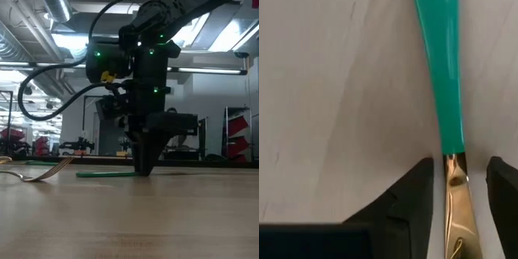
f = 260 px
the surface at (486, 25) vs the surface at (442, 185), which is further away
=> the surface at (442, 185)
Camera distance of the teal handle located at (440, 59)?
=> 8.6 centimetres
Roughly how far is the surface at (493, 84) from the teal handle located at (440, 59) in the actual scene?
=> 2.4 centimetres
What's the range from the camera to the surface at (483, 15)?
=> 8.5 centimetres
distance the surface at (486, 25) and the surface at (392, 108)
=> 4.6 centimetres
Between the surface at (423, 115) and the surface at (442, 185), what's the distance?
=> 3.1 centimetres
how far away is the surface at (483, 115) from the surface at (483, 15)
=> 3.7 centimetres
